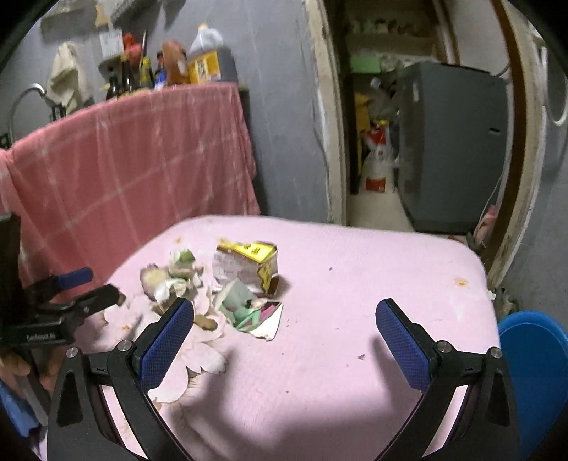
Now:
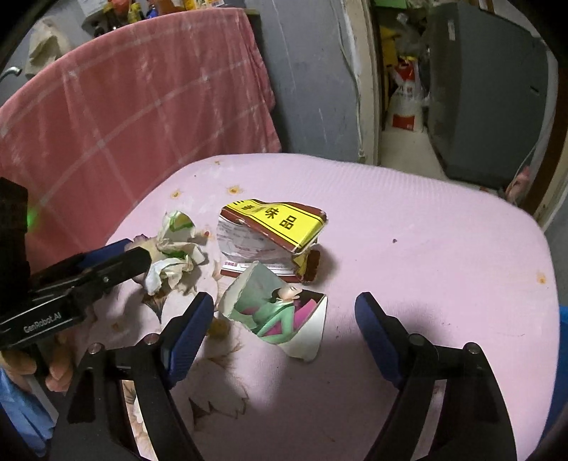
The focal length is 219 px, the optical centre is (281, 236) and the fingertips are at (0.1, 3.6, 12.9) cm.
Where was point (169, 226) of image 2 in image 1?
[179, 258]
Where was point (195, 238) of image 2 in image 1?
[195, 269]
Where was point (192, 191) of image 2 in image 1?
[191, 239]
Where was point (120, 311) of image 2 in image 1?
[130, 317]
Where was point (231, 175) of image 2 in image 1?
[220, 230]
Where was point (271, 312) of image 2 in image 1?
[246, 314]
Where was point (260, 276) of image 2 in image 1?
[238, 288]
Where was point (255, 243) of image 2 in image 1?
[237, 266]
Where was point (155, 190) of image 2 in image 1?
[158, 237]
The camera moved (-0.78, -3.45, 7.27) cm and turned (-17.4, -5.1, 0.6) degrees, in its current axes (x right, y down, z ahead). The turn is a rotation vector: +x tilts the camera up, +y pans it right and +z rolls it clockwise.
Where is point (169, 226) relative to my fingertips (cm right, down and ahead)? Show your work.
Same point in image 1: (179, 258)
Lens distortion: too large to triangulate
Depth by eye ≈ 14.1 cm
Right of the camera ≈ -8.0 cm
Down from the camera ≈ -0.7 cm
Offset = (right, down, depth) − fingertips = (-8.0, -0.7, 14.1) − (0.1, 3.6, 12.9) = (-8.1, -4.3, 1.2) cm
Is that point where the fingertips would close? no
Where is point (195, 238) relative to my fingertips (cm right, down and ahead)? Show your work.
Same point in image 1: (195, 269)
Lens distortion: too large to triangulate
Depth by eye ≈ 17.1 cm
Right of the camera ≈ -7.1 cm
Down from the camera ≈ 0.1 cm
Offset = (right, down, depth) − fingertips = (-7.1, 0.1, 17.1) − (0.1, 3.6, 12.9) = (-7.2, -3.5, 4.2) cm
Is that point where the fingertips would close? no
